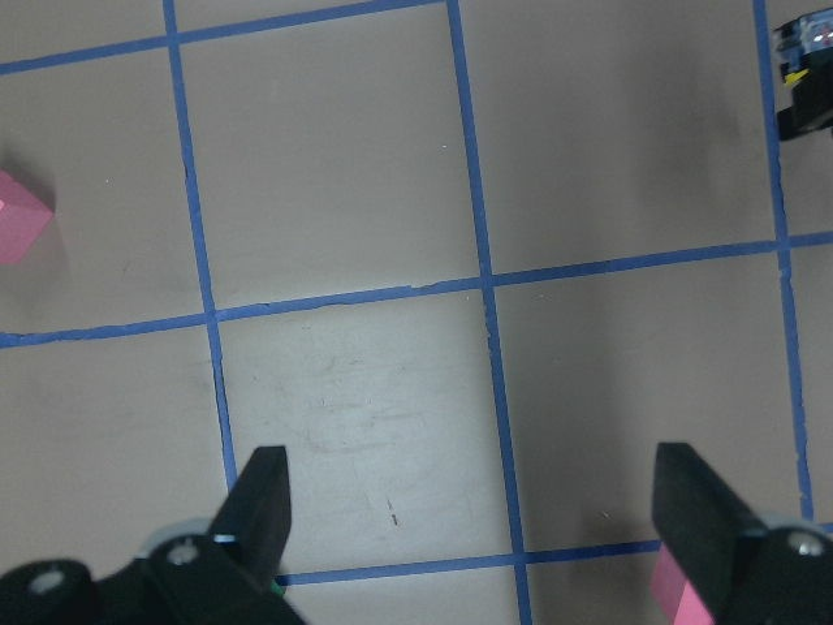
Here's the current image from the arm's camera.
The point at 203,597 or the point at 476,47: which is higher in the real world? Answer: point at 203,597
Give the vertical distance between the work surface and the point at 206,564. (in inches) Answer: 16.4
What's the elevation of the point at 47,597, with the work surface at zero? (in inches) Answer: 16.7
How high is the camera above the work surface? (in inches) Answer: 20.0
